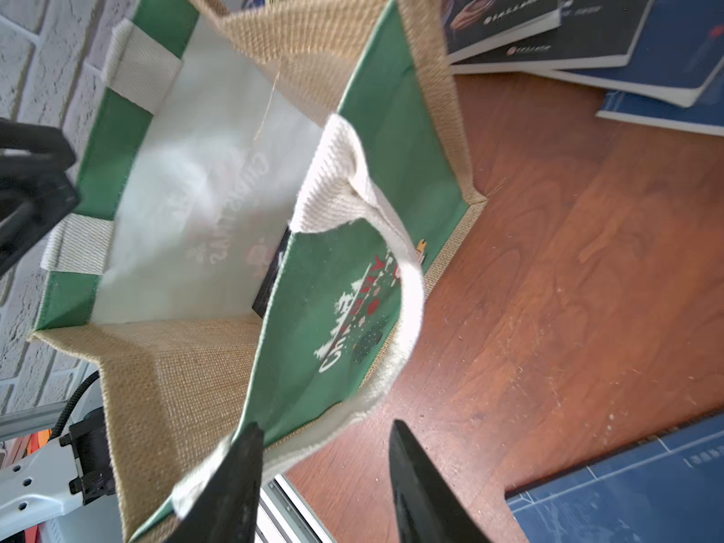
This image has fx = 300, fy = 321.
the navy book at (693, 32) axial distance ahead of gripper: 7.8 inches
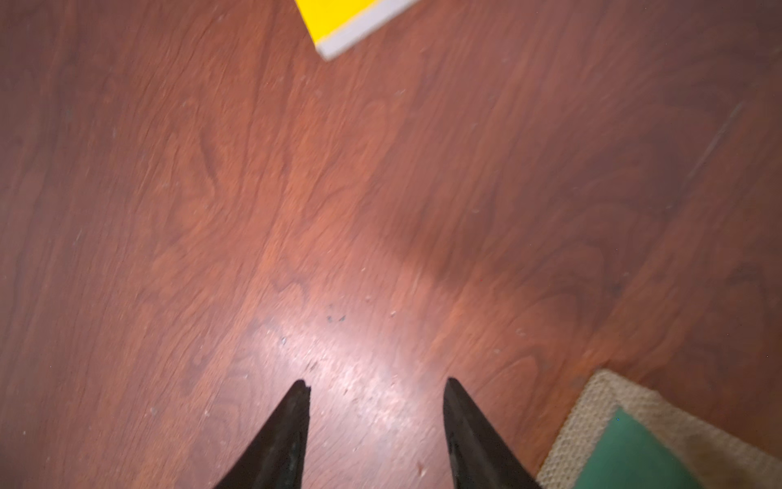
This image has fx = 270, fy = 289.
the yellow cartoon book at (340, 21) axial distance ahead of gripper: 5.0 inches
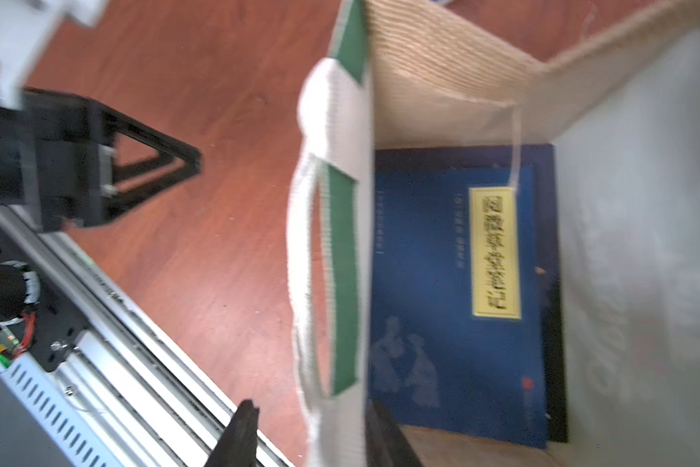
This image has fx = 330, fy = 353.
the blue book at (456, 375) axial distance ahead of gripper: 4.3 inches
